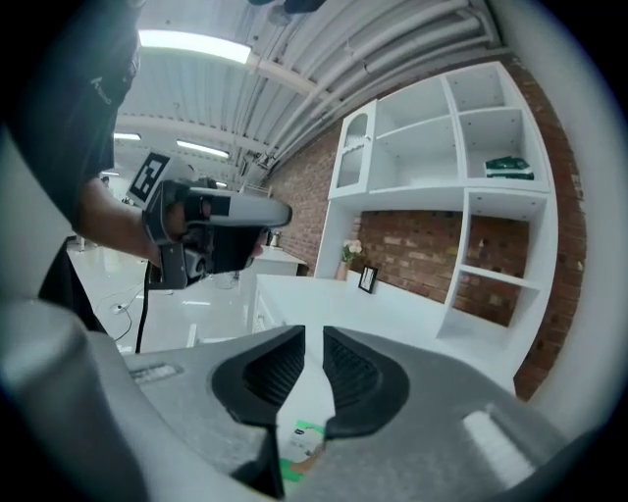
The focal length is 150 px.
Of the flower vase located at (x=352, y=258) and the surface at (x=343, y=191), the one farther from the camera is the flower vase located at (x=352, y=258).
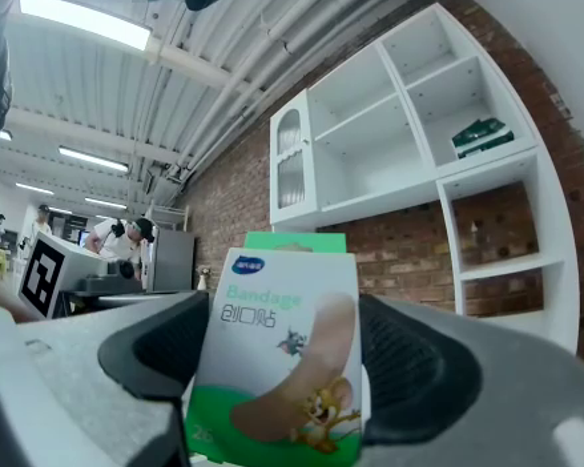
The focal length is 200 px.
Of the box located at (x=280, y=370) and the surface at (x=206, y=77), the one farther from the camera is the surface at (x=206, y=77).
